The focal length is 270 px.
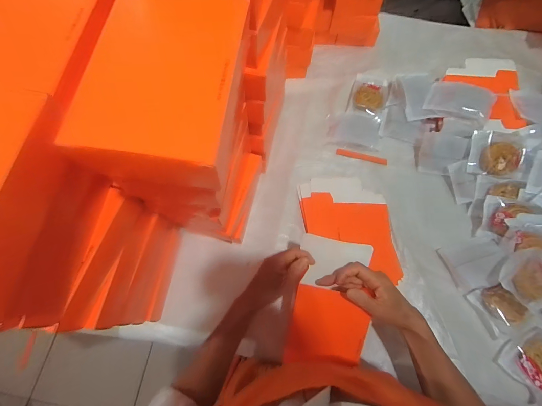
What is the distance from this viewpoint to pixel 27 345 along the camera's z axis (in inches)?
43.06

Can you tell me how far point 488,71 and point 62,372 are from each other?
1.805 m

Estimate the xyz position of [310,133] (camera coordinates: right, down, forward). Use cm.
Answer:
(9.6, -17.0, 65.6)

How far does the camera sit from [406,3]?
1.839 m

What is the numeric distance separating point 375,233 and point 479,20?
0.915m

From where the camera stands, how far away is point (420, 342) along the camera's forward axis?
0.372 meters

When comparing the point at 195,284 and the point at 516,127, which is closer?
the point at 195,284

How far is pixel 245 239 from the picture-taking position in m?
0.567

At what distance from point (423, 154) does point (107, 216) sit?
627 mm

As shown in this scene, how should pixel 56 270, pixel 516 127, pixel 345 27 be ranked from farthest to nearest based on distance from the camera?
pixel 345 27
pixel 516 127
pixel 56 270

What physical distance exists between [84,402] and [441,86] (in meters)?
1.704

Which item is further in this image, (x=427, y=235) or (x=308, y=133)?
(x=308, y=133)

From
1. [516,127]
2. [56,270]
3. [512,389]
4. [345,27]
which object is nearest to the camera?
[56,270]

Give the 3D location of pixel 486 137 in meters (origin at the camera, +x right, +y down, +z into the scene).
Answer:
(0.448, -0.136, 0.554)

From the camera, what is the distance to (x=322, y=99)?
2.297 feet

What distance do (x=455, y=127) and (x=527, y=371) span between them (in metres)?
0.471

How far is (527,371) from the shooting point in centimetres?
44.9

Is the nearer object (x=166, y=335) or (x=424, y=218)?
(x=166, y=335)

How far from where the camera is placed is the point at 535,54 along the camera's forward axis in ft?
2.509

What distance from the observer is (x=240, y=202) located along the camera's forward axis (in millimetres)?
497

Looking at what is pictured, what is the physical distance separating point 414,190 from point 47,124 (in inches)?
24.86

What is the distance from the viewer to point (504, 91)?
63.2cm

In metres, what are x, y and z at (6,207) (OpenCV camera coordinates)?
(-0.183, 0.003, 0.184)
